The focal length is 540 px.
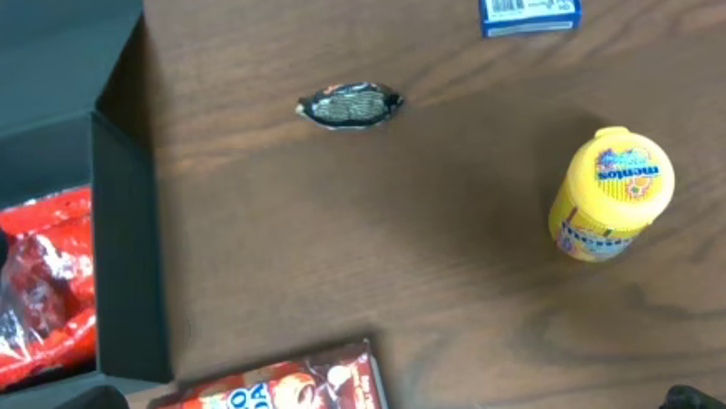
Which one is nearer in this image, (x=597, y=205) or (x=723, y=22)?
(x=597, y=205)

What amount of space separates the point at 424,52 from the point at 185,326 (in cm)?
28.6

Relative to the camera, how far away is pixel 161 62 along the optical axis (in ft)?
1.611

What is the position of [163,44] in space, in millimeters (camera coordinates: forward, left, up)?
(499, 178, 143)

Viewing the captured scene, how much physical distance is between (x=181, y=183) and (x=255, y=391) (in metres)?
0.190

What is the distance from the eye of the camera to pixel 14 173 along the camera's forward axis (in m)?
0.412

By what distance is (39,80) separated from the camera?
0.417 metres

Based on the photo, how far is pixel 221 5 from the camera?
0.506 m

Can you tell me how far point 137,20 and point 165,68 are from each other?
54 millimetres

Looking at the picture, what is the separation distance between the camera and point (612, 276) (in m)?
0.359

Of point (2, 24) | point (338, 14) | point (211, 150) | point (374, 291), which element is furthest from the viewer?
point (2, 24)

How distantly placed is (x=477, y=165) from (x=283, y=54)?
0.196 metres

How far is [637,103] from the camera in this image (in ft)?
1.332

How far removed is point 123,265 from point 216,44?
224mm

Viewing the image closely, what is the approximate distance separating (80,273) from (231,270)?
10.0cm

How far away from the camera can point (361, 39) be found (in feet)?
1.535

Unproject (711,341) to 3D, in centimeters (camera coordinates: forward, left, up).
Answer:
(33.3, -22.7, -8.9)

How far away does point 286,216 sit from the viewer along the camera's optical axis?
1.356 ft

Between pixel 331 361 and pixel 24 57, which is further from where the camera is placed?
pixel 24 57

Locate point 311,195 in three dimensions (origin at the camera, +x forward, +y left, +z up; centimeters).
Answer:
(41.7, 3.9, 0.7)

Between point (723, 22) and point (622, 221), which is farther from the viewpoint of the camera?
point (723, 22)

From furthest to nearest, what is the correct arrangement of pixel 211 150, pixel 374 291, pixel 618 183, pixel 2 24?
pixel 2 24
pixel 211 150
pixel 374 291
pixel 618 183

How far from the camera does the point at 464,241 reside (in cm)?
38.4
